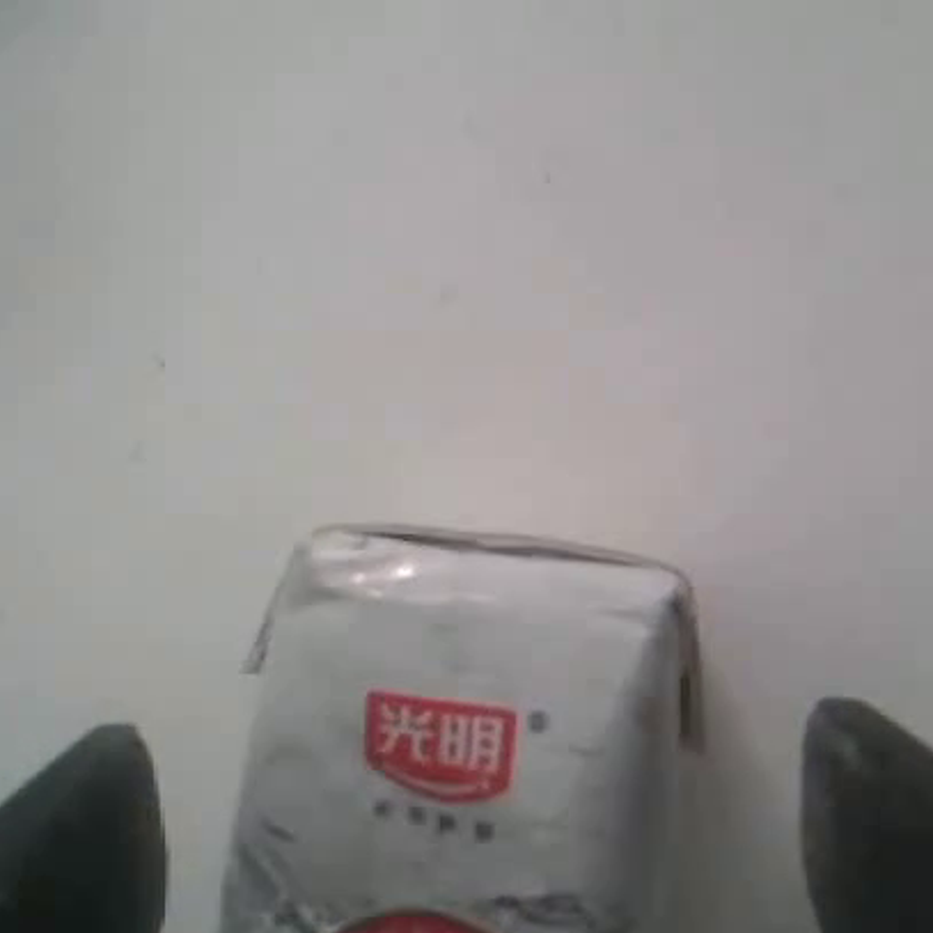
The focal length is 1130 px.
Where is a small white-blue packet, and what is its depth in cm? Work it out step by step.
Position in the image: (471, 803)
Opposite edges: (240, 803), (661, 854)
Apparent span = √((661 - 240)² + (854 - 803)²) = 424 px
Physical span ≈ 4.8 cm
Distance from the camera = focal length × physical span / apparent span = 1130 × 4.8 / 424 = 12.8 cm
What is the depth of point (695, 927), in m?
0.161
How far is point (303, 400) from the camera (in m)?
0.170
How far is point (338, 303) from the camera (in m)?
0.170
